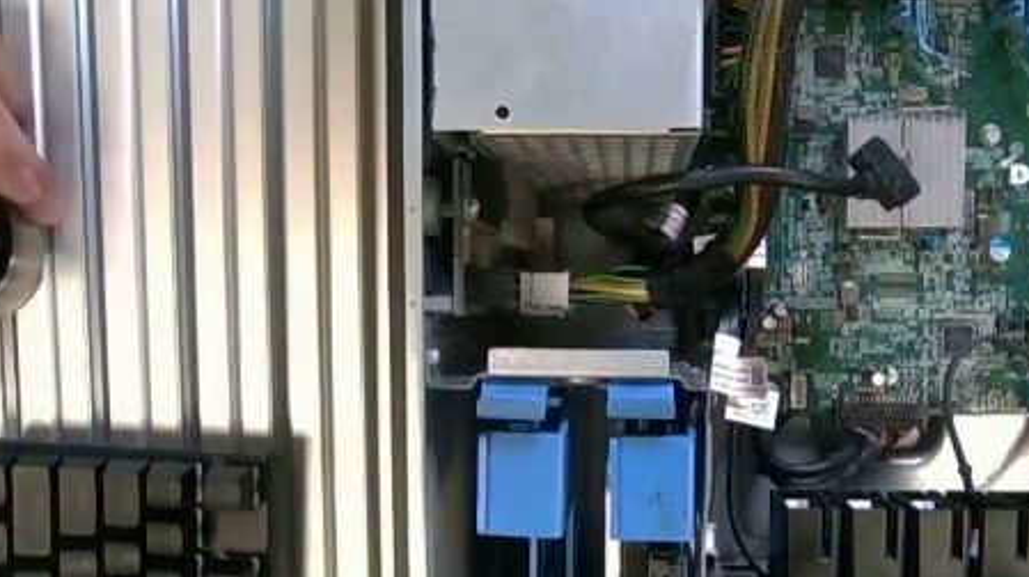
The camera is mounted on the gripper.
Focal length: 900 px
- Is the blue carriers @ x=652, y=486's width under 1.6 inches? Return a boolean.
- true
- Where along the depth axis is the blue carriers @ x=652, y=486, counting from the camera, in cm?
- Roughly 22.2 centimeters.
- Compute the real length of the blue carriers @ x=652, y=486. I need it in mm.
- That's around 39 millimeters.
